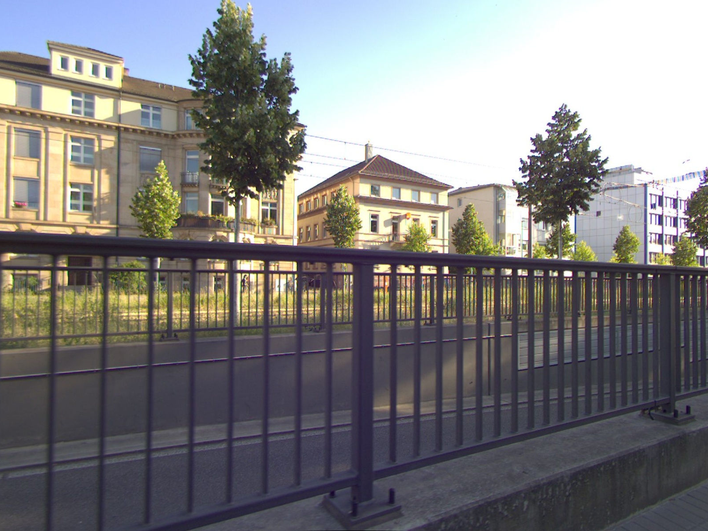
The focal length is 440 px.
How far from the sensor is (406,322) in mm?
8606

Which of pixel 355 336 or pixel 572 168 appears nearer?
pixel 355 336

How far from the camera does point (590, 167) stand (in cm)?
1243

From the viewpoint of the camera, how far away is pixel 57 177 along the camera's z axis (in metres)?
34.6

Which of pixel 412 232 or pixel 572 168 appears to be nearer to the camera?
pixel 572 168

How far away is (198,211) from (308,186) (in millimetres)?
31296

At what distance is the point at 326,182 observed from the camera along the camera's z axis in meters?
54.0

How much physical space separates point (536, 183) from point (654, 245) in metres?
81.8

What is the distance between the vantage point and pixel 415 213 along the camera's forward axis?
52.0 meters

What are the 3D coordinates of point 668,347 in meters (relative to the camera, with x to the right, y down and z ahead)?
(2.23, 0.56, 3.07)

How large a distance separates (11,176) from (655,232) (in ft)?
305

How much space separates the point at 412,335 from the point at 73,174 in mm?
36746

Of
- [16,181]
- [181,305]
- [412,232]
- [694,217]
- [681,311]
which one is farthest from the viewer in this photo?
[412,232]

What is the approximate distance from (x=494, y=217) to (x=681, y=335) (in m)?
58.2

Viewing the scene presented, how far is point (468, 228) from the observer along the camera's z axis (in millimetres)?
29750

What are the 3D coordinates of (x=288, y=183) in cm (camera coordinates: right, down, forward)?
(-659, -792, 4416)

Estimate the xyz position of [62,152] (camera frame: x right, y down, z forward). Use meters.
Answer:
(-23.21, -8.60, 34.80)

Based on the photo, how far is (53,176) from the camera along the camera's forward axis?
113 feet

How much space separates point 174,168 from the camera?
3857 centimetres

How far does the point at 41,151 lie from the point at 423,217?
124ft

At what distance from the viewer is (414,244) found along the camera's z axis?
44.0 metres

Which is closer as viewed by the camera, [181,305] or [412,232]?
[181,305]

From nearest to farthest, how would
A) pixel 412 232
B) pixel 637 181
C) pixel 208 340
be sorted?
pixel 208 340 < pixel 412 232 < pixel 637 181
